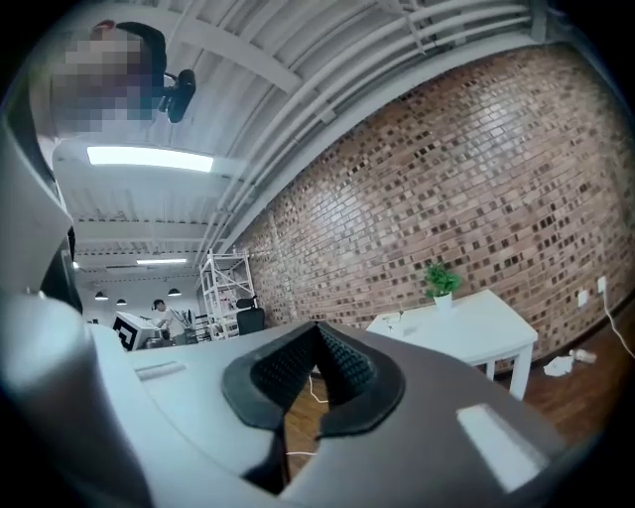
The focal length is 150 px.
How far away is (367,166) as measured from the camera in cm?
111.0

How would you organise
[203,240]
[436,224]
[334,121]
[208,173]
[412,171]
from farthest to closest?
[203,240] → [208,173] → [334,121] → [412,171] → [436,224]

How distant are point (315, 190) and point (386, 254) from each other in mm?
940

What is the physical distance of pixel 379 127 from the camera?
3.301ft

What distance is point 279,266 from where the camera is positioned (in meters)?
1.874

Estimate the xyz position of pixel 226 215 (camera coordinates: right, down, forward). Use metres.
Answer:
(-1.536, -0.578, 2.247)

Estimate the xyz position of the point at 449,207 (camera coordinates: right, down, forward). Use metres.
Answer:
(0.838, -0.272, 0.763)

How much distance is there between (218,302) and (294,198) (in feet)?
5.671

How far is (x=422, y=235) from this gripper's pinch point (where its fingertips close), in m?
1.060

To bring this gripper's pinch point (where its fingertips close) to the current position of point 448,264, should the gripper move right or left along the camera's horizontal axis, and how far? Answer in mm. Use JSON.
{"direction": "right", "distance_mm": 837}

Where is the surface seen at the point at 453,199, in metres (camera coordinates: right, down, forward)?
(0.862, -0.323, 0.741)

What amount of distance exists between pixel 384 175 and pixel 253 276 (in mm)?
2279

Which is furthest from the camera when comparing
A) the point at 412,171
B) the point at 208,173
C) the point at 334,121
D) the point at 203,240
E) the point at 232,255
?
the point at 203,240

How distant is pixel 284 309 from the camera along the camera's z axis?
1.833 m

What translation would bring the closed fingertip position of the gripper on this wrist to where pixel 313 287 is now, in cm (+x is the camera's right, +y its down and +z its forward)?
(-5.3, 32.6, 141.0)

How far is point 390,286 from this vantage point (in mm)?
1032

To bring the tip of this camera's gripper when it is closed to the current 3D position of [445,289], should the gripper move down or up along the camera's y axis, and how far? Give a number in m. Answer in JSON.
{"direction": "down", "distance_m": 0.166}

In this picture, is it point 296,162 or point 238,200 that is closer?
point 296,162

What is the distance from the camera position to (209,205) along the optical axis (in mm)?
2435

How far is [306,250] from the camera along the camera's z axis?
5.144 ft

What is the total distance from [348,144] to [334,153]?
161mm

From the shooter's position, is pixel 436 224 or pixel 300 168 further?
pixel 300 168

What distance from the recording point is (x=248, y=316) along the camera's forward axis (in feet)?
5.654

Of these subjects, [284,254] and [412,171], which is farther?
[284,254]

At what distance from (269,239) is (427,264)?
1.816 m

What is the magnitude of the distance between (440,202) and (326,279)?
1.101 meters

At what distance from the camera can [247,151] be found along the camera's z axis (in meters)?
1.680
